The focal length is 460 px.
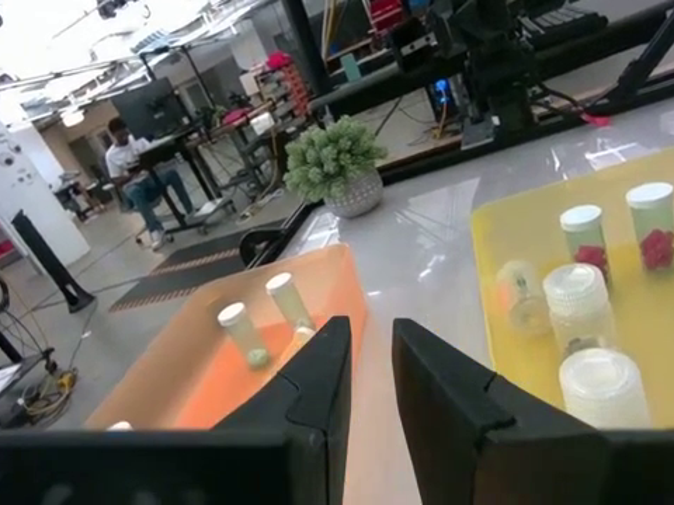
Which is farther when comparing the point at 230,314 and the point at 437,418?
the point at 230,314

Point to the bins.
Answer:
(330,292)

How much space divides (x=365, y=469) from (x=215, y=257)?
3.019 m

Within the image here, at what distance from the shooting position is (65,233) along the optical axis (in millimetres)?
4650

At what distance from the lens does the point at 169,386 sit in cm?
40.8

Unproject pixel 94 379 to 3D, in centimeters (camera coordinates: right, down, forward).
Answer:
(-132.8, 69.6, 245.0)

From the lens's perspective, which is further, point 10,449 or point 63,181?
point 63,181

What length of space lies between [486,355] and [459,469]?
0.289m

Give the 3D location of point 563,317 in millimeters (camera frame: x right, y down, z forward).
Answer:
(146, 42, 292)

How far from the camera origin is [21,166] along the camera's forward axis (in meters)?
4.391

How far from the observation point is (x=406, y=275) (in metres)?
0.490

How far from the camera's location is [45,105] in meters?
4.801

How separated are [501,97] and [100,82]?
5344 mm

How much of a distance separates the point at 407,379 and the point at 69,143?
590.6 centimetres

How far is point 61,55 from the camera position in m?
4.714

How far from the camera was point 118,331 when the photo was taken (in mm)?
2892

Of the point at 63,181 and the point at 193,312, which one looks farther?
the point at 63,181

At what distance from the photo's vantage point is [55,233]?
14.940 ft
